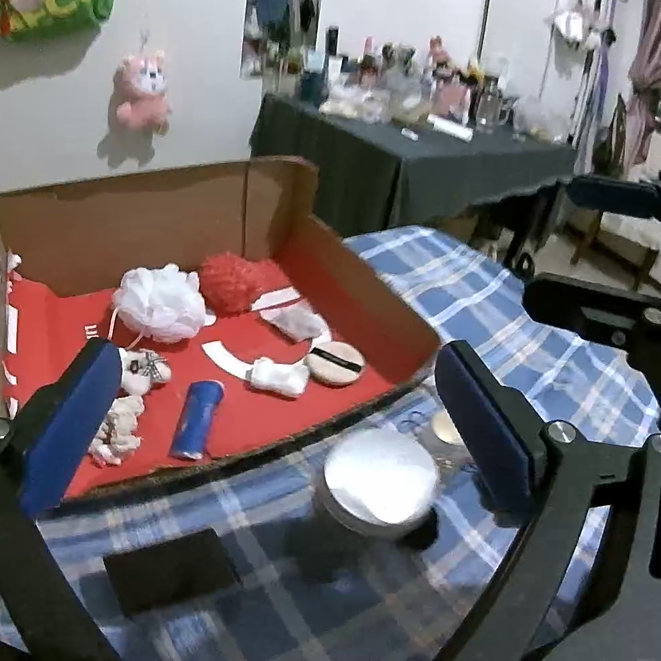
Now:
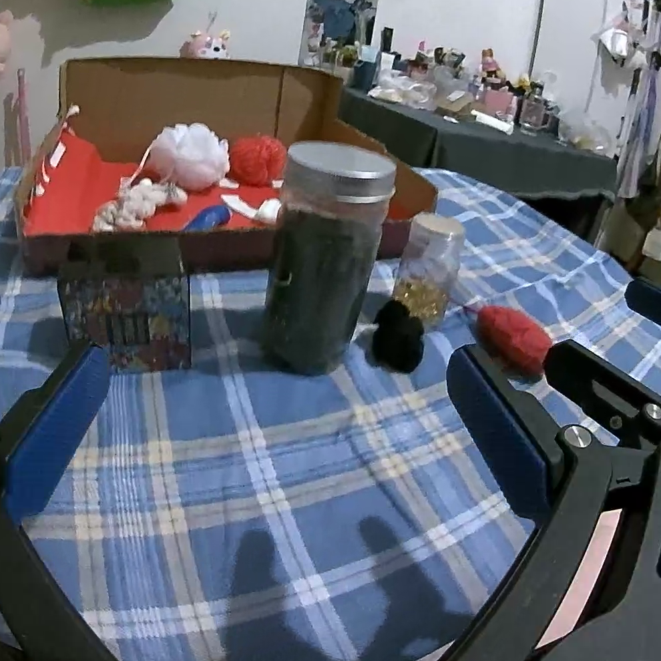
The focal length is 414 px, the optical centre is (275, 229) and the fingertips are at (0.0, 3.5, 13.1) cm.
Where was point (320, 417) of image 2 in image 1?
[360, 614]
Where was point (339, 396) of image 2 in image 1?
[370, 589]
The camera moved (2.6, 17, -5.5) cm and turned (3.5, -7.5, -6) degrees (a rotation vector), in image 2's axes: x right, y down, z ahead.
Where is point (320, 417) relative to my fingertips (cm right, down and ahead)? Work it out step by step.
Same point in image 1: (360, 614)
Lens distortion: too large to triangulate
Depth ~ 20.9 cm
Right of the camera ~ 2.5 cm
Down from the camera ~ 10.3 cm
Offset = (right, down, depth) - fingertips = (2.5, 10.3, 20.9) - (0.0, 3.5, 13.1) = (2.5, 6.8, 7.8) cm
Between the fingers? no
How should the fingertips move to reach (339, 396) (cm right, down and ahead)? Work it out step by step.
Same point in image 1: (370, 589)
Lens distortion: too large to triangulate
Depth ~ 22.5 cm
Right of the camera ~ 3.7 cm
Down from the camera ~ 9.7 cm
Offset = (right, down, depth) - fingertips = (3.7, 9.7, 22.5) - (0.0, 3.5, 13.1) = (3.7, 6.2, 9.4) cm
Between the fingers? no
